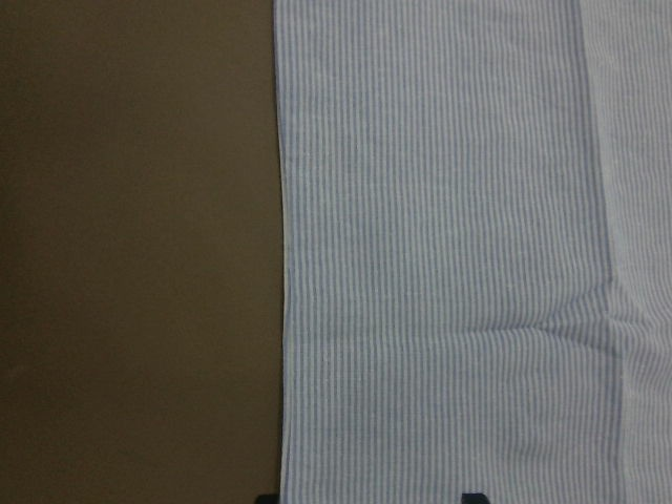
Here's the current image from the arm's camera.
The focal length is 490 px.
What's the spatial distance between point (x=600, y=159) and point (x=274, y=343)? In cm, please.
14.7 cm
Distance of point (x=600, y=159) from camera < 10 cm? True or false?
False
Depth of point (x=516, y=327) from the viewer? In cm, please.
18.7 cm
